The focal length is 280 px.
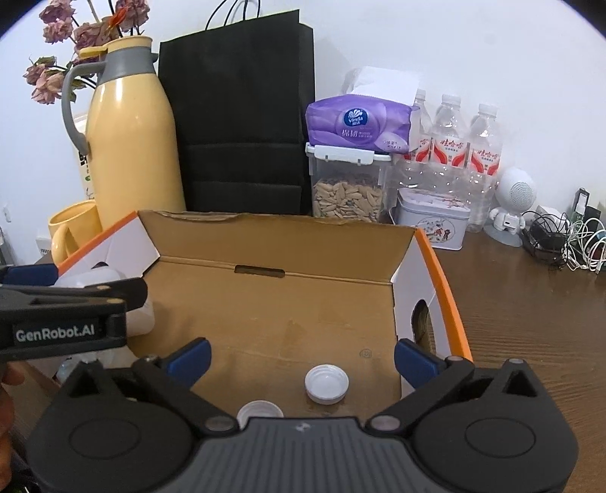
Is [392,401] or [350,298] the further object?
[350,298]

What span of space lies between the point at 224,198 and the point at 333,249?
0.766 feet

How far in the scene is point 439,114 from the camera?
1.193 ft

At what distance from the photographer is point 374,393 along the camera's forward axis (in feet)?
0.613

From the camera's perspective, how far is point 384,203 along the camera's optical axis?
368mm

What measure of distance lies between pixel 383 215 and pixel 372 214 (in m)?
0.026

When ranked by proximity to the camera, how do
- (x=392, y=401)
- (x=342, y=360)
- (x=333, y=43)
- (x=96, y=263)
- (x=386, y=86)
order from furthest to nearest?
(x=333, y=43) → (x=386, y=86) → (x=96, y=263) → (x=342, y=360) → (x=392, y=401)

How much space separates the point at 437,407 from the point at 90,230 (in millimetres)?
447

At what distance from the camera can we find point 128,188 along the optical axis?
11.69 inches

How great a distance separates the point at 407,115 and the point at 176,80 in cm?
35.3

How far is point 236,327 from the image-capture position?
0.244 m

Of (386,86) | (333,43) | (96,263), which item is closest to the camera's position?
(96,263)

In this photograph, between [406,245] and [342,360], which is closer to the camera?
[342,360]

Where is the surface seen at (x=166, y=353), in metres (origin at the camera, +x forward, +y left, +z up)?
(0.214, 0.117, -0.068)

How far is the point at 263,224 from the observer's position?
0.280 metres

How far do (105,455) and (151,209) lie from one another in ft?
1.161

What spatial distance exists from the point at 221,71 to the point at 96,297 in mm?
375

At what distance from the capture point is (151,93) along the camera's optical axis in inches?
10.53

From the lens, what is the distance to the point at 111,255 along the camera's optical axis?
10.06 inches

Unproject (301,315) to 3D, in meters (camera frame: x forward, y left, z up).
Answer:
(0.257, 0.002, -0.038)

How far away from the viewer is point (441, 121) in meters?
0.364

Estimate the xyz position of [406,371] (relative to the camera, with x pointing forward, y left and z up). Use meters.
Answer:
(0.112, -0.045, -0.043)

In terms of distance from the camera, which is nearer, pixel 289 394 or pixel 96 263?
pixel 289 394
